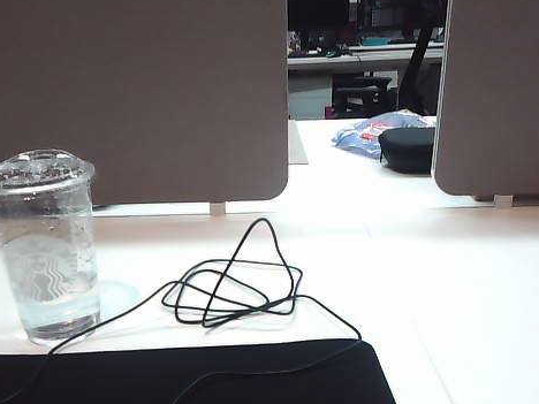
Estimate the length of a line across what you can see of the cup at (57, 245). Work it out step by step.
Real size ≈ 16.0 cm
Opposite edges: (22, 154), (89, 326)
Size in the image = √((89 − 22)² + (326 − 154)²) = 185 px
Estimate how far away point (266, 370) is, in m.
0.403
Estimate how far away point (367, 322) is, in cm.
47.1
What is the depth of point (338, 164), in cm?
99.5
